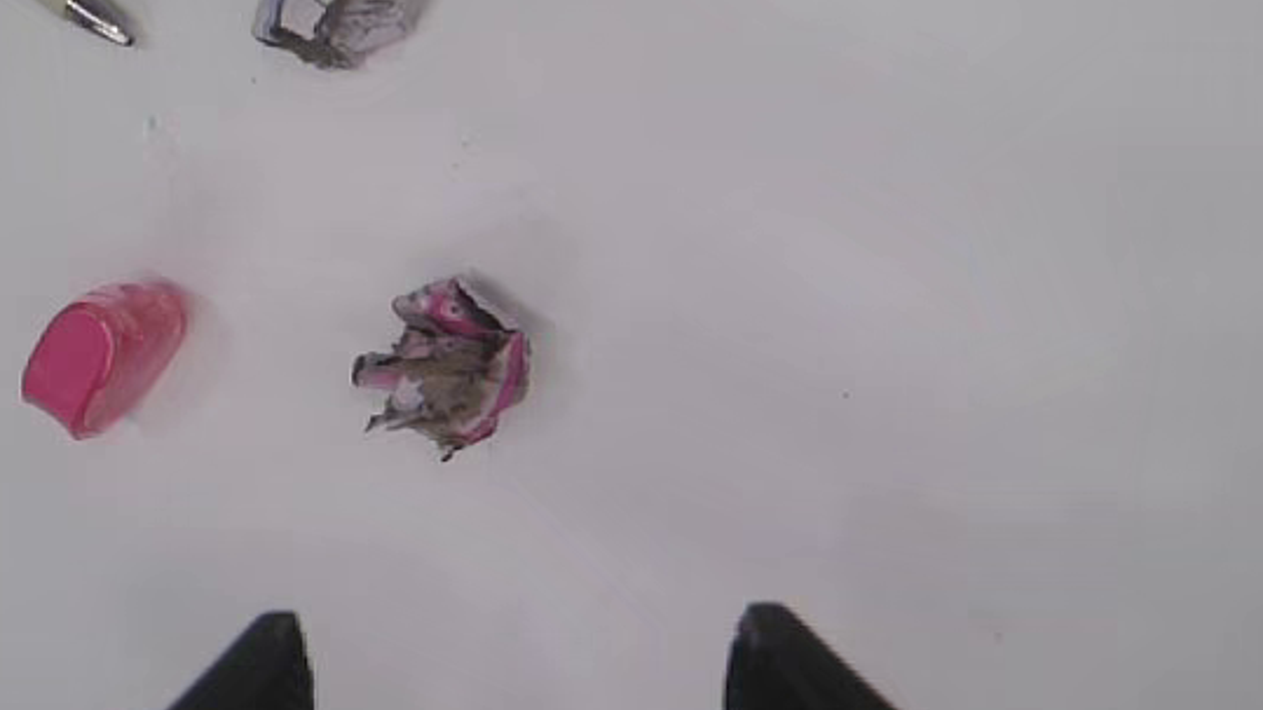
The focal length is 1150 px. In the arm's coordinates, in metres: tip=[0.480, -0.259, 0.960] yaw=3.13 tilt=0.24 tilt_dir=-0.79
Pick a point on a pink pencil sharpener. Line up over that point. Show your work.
Pink pencil sharpener: at (104, 352)
Spot straight below the gripper: (615, 328)
Error right in the picture ≈ -0.117 m
Error up in the picture ≈ -0.003 m
Picture right, in the arm's axes = (cos(yaw), sin(yaw)) = (cos(3.13), sin(3.13)) = (-1.000, 0.012)
Picture up, in the arm's axes = (-sin(yaw), cos(yaw)) = (-0.012, -1.000)
Move = error right × picture right + error up × picture up = -0.117 × (-1.000, 0.012) + (-0.003) × (-0.012, -1.000) = (0.117, 0.002) m
Target = tip + move = (0.480, -0.259) + (0.117, 0.002) = (0.597, -0.257) m
Distance to move = √(0.117² + 0.002²) = 0.117 m
Lined up to begin with (within 0.02 m)? 0.117 ≥ 0.02, so no
